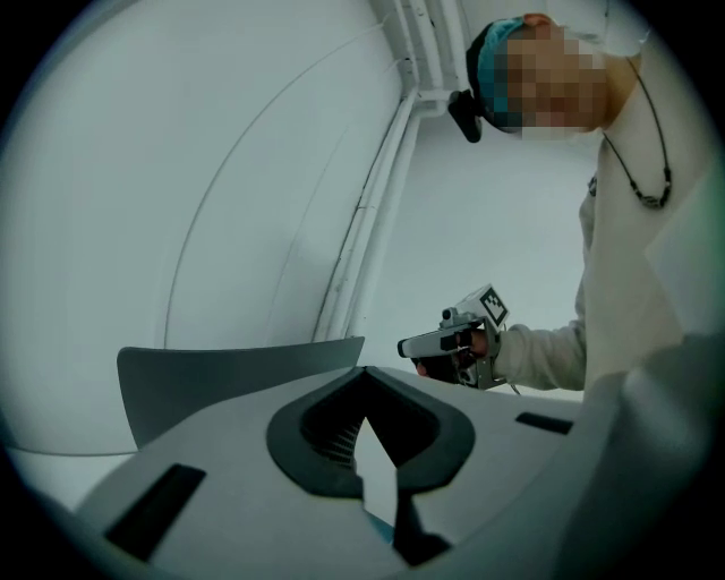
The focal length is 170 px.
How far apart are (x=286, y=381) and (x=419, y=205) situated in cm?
122.5

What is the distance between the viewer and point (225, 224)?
30.9 cm

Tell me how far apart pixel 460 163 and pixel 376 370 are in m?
1.564

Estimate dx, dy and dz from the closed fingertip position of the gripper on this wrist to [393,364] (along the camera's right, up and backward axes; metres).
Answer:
(0.164, -0.397, -0.816)

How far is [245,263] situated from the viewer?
374mm

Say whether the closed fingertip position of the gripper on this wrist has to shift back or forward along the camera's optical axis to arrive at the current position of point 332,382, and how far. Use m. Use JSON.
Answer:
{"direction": "back", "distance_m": 0.021}

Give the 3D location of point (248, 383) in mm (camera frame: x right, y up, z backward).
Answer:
(-254, -216, -306)

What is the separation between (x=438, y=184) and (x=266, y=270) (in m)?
1.249

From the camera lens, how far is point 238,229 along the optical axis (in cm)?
33.8

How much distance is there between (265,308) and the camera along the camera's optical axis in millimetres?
456

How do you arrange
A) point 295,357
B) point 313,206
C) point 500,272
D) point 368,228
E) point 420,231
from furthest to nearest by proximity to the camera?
point 420,231, point 500,272, point 368,228, point 313,206, point 295,357

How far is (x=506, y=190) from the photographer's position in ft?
2.923

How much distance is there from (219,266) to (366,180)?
72.3 centimetres

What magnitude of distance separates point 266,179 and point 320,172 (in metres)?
0.207

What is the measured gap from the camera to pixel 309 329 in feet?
2.131

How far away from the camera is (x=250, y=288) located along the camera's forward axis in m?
0.403

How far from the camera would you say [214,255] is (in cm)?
30.3

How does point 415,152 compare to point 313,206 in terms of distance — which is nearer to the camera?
point 313,206

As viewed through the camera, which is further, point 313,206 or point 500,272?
point 500,272

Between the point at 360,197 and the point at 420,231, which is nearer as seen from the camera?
the point at 360,197

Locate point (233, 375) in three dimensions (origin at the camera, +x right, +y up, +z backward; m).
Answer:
(-0.262, -0.181, -0.273)

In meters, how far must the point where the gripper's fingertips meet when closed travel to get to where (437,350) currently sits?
0.142

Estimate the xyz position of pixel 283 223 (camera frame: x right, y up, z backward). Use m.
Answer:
(-0.228, 0.178, -0.446)

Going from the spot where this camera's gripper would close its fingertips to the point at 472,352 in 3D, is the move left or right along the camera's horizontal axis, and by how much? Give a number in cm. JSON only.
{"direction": "right", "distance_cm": 16.0}

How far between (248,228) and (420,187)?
1187mm

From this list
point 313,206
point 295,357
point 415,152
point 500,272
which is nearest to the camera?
point 295,357

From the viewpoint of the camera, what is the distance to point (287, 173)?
40.4 centimetres
